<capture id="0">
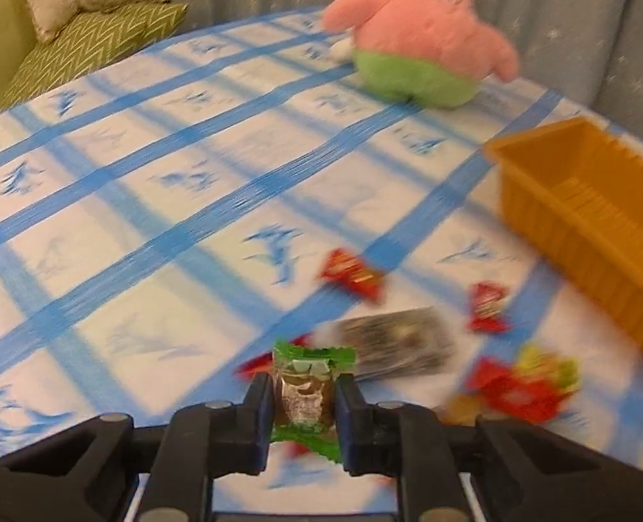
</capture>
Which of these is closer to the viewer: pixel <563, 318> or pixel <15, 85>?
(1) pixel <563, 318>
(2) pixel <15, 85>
1
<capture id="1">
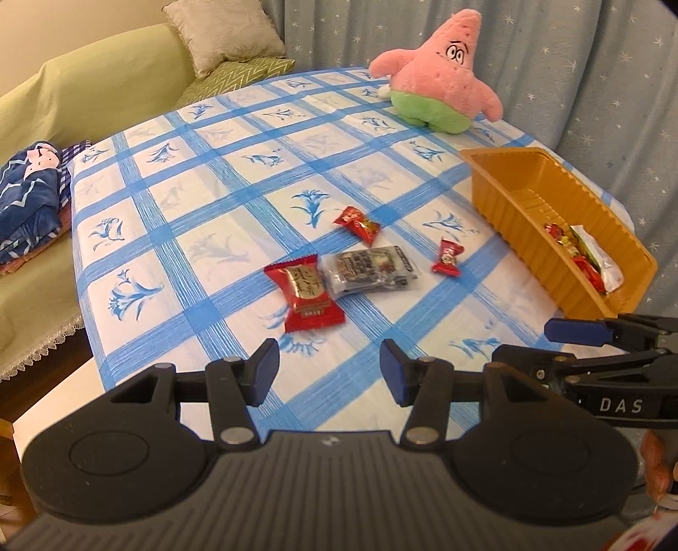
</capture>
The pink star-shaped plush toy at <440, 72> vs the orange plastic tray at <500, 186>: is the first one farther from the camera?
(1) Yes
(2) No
1
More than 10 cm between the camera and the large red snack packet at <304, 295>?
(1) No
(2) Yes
2
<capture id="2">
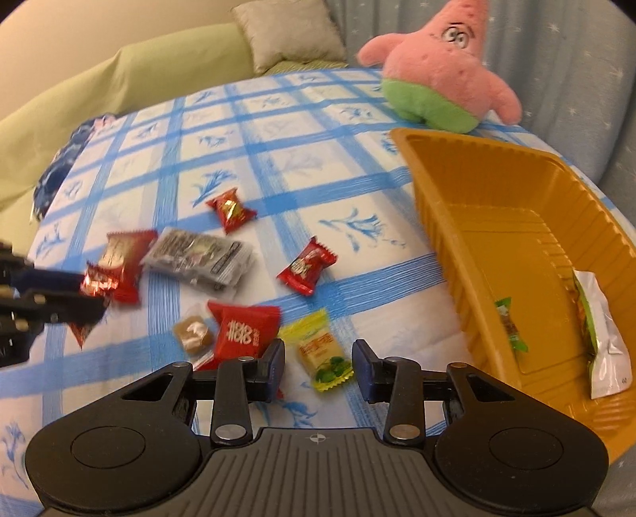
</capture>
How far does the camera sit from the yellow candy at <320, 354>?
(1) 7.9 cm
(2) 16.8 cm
2
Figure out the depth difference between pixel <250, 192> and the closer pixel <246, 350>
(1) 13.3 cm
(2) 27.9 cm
1
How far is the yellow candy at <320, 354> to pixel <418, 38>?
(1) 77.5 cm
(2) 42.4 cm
2
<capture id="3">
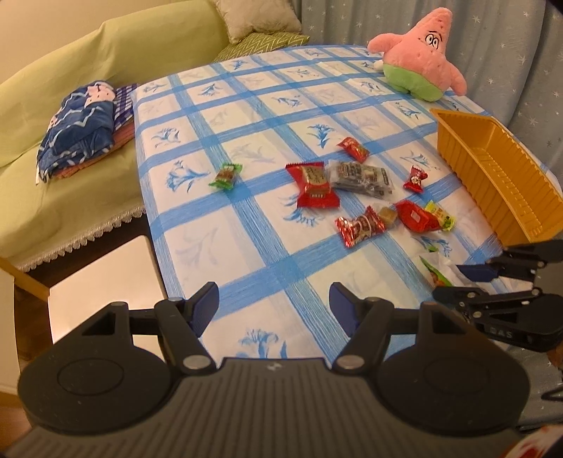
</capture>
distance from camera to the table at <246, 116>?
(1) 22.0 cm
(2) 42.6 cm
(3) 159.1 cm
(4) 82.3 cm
2
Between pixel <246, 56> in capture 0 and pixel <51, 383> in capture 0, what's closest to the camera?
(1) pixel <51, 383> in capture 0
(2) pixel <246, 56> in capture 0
1
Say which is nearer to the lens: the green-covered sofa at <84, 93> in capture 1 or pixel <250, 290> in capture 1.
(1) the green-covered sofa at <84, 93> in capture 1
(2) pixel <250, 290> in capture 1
2
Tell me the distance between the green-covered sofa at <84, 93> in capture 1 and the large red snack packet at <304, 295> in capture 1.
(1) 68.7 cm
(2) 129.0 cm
2
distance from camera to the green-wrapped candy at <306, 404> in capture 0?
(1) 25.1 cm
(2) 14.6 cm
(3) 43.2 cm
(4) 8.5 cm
2
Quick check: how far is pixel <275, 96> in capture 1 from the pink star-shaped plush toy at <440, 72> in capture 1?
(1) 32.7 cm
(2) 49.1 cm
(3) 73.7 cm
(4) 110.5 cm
1
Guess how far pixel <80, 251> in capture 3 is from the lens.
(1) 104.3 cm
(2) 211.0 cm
1
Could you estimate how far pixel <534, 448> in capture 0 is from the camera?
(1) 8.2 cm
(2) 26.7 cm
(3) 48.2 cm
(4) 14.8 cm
1
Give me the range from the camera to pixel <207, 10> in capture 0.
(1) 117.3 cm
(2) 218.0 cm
1
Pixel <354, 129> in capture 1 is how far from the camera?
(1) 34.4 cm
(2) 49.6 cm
2
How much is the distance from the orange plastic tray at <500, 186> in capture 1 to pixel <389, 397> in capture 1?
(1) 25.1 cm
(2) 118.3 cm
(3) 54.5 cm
1
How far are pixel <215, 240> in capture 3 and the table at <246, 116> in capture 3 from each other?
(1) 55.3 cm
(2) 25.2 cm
2
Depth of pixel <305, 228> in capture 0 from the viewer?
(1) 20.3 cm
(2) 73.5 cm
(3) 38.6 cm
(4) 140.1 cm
3
